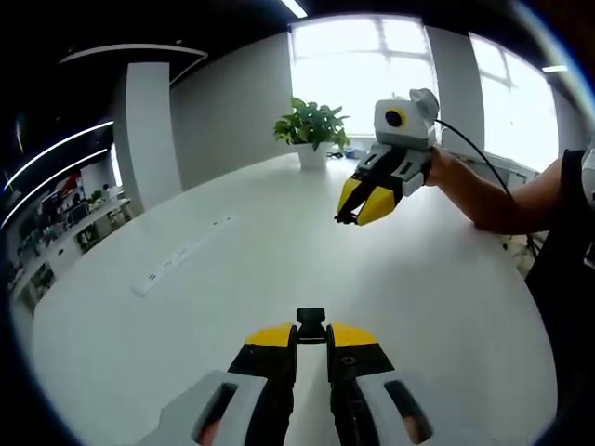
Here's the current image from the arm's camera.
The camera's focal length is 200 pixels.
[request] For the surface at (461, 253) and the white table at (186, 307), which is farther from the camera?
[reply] the surface at (461, 253)
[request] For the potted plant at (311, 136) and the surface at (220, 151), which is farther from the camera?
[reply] the surface at (220, 151)
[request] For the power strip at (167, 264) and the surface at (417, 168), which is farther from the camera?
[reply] the power strip at (167, 264)
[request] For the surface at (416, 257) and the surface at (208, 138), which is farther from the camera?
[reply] the surface at (208, 138)
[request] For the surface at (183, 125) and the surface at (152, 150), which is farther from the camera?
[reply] the surface at (183, 125)
